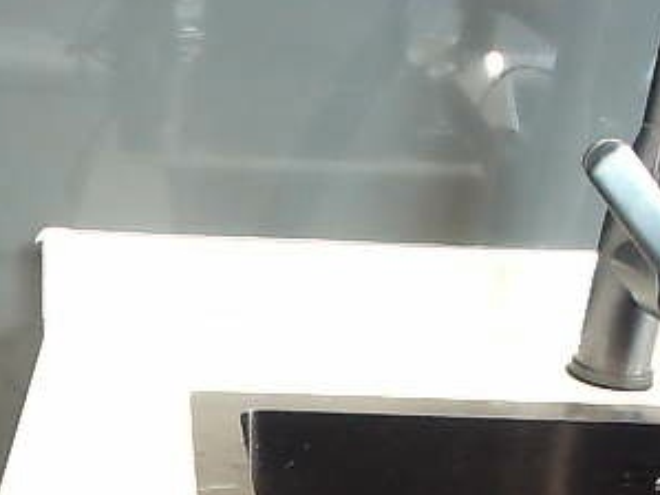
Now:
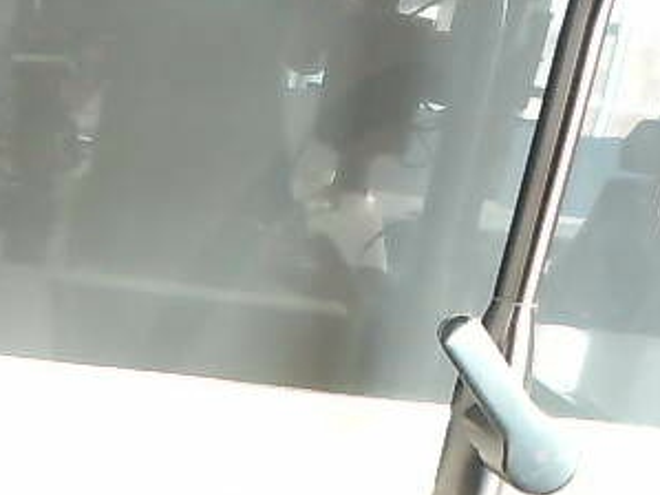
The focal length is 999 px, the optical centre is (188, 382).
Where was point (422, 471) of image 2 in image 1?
[567, 322]
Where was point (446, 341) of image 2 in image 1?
[593, 171]
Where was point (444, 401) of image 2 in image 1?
[590, 246]
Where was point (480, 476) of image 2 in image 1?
[632, 319]
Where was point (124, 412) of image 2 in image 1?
[251, 280]
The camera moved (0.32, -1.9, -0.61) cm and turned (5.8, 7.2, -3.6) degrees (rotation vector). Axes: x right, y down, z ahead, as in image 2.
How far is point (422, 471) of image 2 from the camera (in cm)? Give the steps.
Same point in image 1: (567, 322)
Lens distortion: small
With the camera's turn undone = (567, 322) rotated by (-5.8, -7.2, 3.6) degrees = (429, 443)
Parallax in y = 443 - 471 = -28 px
Pixels from centre = 443 - 382 = 61 px
Depth = (focal length * move down - pixels from centre * move ahead) / parallax = (999 * (-1.9) - 61 * (-0.61)) / (-28) = (-1898.1 - (-37.21)) / (-28) = -1860.89 / (-28) = 66.5 cm
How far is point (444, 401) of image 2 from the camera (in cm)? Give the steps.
Same point in image 1: (590, 246)
Lens distortion: small
With the camera's turn undone = (590, 246) rotated by (-5.8, -7.2, 3.6) degrees = (452, 372)
Parallax in y = 372 - 401 = -29 px
Pixels from centre = 372 - 382 = -10 px
Depth = (focal length * move down - pixels from centre * move ahead) / parallax = (999 * (-1.9) - (-10) * (-0.61)) / (-29) = (-1898.1 - 6.1) / (-29) = -1904.2 / (-29) = 65.7 cm
